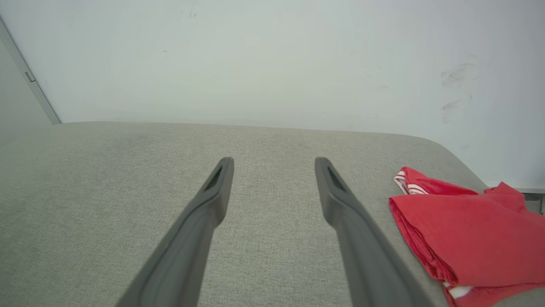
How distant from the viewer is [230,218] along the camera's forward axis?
28.7cm

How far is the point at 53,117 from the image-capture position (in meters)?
0.806

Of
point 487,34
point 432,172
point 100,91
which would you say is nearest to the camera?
point 432,172

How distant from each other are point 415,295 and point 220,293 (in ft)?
0.713

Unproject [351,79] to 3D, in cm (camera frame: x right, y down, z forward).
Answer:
(23.1, -20.6, 60.2)

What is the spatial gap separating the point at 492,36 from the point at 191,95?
861mm

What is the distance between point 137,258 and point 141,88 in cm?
63.5

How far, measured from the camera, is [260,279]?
22.7cm

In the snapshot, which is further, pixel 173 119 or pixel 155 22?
pixel 173 119

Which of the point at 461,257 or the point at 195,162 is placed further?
the point at 195,162

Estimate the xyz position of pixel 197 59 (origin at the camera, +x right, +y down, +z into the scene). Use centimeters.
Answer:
(-22.3, -27.5, 62.6)

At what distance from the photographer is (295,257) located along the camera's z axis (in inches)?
9.66

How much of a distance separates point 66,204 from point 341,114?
0.670 metres

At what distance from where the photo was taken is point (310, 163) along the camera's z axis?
38.6cm

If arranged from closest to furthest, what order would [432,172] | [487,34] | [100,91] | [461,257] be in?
1. [461,257]
2. [432,172]
3. [487,34]
4. [100,91]

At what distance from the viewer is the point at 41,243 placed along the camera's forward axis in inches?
10.10

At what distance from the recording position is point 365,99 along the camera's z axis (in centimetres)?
62.7

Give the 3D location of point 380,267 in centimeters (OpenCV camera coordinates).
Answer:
(3.2, 3.4, 6.1)

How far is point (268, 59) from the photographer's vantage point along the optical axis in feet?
1.973

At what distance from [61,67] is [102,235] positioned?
2.570ft

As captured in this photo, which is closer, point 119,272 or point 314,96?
point 119,272

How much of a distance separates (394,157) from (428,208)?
16.6 centimetres

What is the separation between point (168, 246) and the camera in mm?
63
